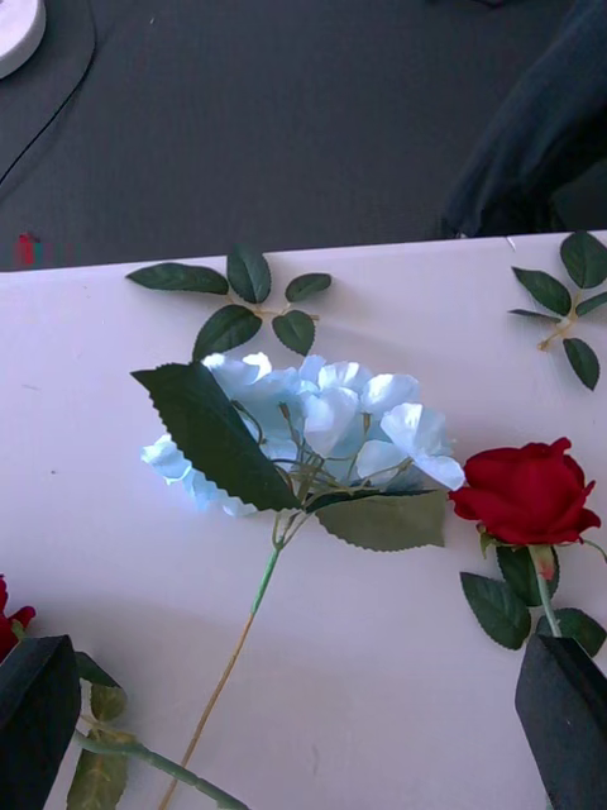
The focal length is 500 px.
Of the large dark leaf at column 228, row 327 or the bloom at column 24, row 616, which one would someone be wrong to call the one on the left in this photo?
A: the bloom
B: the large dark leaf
B
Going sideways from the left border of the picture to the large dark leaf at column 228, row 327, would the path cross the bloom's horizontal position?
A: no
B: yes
B
